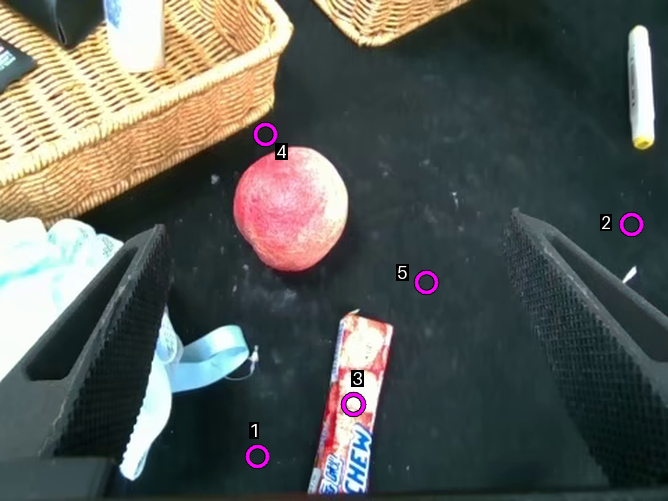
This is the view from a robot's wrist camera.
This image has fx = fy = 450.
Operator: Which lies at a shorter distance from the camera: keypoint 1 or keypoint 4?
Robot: Keypoint 1
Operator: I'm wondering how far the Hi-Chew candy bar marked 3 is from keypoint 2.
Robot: 28.6 cm
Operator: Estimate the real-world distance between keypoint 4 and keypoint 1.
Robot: 21.5 cm
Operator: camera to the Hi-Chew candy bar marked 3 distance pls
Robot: 24.9 cm
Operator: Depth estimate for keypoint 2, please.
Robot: 38.2 cm
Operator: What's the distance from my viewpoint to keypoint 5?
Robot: 31.3 cm
